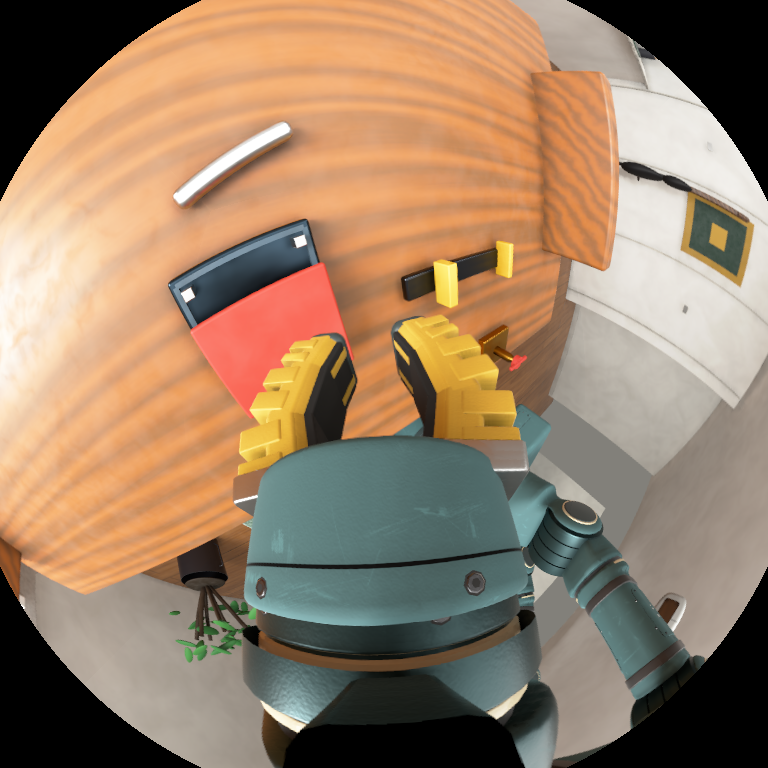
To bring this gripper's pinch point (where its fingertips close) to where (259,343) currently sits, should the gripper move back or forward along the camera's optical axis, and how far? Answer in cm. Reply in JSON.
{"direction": "forward", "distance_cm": 8.8}

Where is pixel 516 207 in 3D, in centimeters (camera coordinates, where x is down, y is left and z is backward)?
(-32.2, -24.2, -34.6)

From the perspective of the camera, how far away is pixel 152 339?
0.176m

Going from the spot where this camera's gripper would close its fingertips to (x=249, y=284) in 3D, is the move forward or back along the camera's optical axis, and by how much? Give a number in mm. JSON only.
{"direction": "forward", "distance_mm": 78}

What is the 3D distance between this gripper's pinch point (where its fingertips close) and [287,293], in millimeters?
130

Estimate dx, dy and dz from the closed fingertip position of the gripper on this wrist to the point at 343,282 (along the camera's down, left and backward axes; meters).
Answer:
(-0.105, 0.041, -0.152)

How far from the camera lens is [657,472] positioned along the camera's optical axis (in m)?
2.329

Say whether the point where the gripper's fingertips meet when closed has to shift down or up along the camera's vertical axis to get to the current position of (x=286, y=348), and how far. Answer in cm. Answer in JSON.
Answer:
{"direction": "up", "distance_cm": 2.4}

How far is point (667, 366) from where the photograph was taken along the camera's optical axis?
188.1 cm

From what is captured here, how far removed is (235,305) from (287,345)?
0.204ft

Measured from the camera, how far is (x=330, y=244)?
237 millimetres

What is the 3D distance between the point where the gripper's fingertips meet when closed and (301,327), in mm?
132

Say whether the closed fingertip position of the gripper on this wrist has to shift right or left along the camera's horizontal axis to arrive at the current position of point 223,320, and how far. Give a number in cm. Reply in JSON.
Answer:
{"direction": "left", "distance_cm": 12.6}

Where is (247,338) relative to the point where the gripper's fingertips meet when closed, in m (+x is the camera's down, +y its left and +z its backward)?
(-0.030, 0.112, -0.079)

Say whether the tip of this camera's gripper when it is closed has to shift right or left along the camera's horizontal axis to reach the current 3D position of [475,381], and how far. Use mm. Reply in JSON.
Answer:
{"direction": "right", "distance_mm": 33}

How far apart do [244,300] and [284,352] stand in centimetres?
6.3

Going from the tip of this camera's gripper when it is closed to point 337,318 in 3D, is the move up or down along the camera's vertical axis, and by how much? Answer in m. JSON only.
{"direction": "up", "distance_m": 0.054}

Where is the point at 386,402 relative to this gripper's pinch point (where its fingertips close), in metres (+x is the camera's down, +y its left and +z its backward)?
(0.039, -0.009, -0.302)

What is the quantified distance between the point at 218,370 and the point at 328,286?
0.124 meters

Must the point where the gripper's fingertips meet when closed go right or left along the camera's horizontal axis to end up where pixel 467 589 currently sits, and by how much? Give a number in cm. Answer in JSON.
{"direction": "right", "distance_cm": 1.7}
